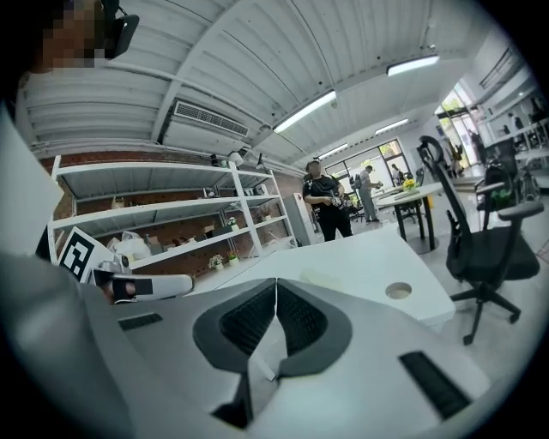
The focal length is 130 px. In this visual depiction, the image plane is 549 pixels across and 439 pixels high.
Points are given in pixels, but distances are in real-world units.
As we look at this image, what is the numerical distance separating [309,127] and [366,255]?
3.393 metres

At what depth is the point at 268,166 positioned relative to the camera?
364.7 centimetres

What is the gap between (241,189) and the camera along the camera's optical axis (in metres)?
1.760

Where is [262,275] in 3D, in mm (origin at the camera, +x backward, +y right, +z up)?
(-590, -69, -287)

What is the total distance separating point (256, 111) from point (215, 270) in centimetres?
267.0

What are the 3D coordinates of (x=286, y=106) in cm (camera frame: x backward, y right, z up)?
(-199.3, 19.9, 205.5)

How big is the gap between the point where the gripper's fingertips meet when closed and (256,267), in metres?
0.720

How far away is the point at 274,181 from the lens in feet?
8.421

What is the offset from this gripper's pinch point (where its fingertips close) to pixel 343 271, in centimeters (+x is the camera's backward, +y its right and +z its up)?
(-27.6, 23.0, -13.0)

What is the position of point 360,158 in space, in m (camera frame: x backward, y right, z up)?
(-4.593, 3.535, 2.438)

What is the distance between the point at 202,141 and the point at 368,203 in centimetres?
419.7

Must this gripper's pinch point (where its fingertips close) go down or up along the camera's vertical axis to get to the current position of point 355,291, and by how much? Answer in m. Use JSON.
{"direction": "down", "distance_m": 0.134}

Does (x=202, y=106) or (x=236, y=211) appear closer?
(x=202, y=106)

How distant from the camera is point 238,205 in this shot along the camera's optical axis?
1.779m

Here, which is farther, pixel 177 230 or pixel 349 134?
pixel 349 134

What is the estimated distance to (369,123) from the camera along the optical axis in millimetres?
2713

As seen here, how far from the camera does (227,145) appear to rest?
212.6 centimetres

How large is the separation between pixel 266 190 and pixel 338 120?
2698 millimetres

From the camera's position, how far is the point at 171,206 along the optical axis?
1.012 metres

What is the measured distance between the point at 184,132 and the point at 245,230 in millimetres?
1681

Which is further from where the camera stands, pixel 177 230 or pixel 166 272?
pixel 177 230

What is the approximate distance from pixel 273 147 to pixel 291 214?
6.358ft

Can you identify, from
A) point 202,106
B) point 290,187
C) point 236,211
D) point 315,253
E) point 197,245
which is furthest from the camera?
point 290,187

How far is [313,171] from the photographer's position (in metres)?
1.764

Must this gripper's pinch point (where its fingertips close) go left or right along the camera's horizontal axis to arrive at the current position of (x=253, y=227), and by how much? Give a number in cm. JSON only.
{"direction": "left", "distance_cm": 30.4}

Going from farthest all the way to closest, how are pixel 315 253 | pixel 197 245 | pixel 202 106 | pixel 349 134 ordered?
pixel 349 134
pixel 202 106
pixel 197 245
pixel 315 253

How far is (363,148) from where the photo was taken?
432.2 centimetres
